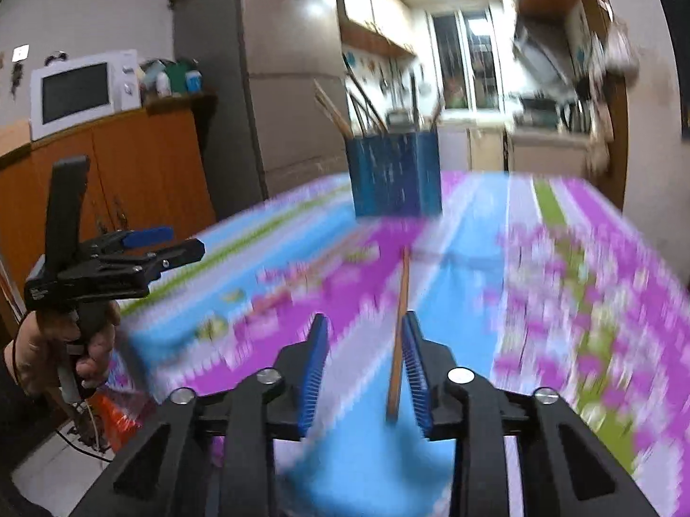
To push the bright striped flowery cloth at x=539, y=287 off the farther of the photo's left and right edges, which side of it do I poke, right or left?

Right.

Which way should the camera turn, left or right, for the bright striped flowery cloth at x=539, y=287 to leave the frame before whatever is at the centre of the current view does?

Left.

